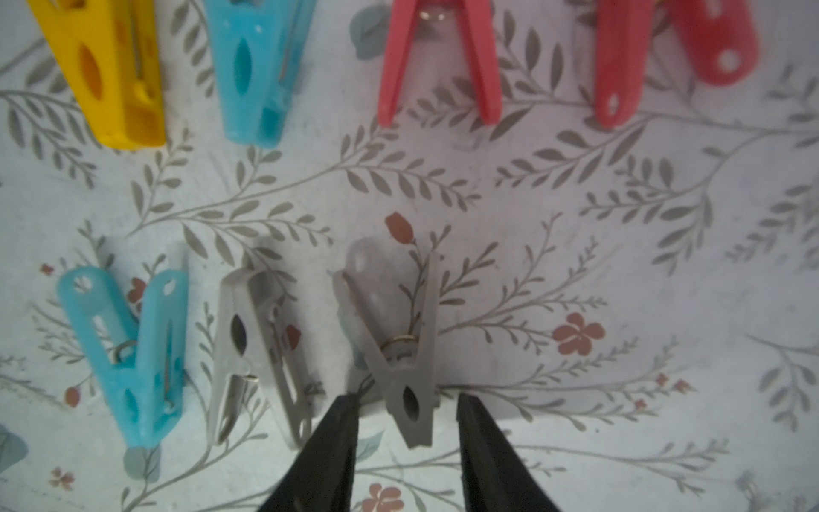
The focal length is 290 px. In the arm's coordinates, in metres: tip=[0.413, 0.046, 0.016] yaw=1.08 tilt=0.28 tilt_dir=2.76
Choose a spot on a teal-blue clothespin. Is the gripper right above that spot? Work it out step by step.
Teal-blue clothespin: at (257, 29)
Spot straight below the gripper: (407, 414)
Gap right in the image ~ -0.035 m
Gap up in the image ~ 0.102 m
Image right, in the arm's axes = (cos(yaw), sin(yaw)) = (cos(1.08), sin(1.08)) = (0.471, 0.882)
Image up, in the arm's axes = (-sin(yaw), cos(yaw)) = (-0.882, 0.471)
Move = gap right * image right + gap up * image up = -0.035 * (0.471, 0.882) + 0.102 * (-0.882, 0.471) = (-0.106, 0.017) m
Goal = tip + move = (0.413, 0.046) + (-0.106, 0.017) = (0.307, 0.063) m
Length of the move = sqrt((-0.106)**2 + 0.017**2) = 0.107 m
Lined up (within 0.02 m)? 0.107 >= 0.02, so no
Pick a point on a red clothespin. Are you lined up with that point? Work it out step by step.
Red clothespin: at (484, 66)
Spot straight below the gripper: (407, 414)
Gap right in the image ~ 0.018 m
Gap up in the image ~ 0.094 m
Image right, in the arm's axes = (cos(yaw), sin(yaw)) = (cos(1.08), sin(1.08)) = (0.471, 0.882)
Image up, in the arm's axes = (-sin(yaw), cos(yaw)) = (-0.882, 0.471)
Move = gap right * image right + gap up * image up = 0.018 * (0.471, 0.882) + 0.094 * (-0.882, 0.471) = (-0.074, 0.060) m
Goal = tip + move = (0.413, 0.046) + (-0.074, 0.060) = (0.339, 0.106) m
Length of the move = sqrt((-0.074)**2 + 0.060**2) = 0.095 m
Lined up (within 0.02 m)? 0.095 >= 0.02, so no
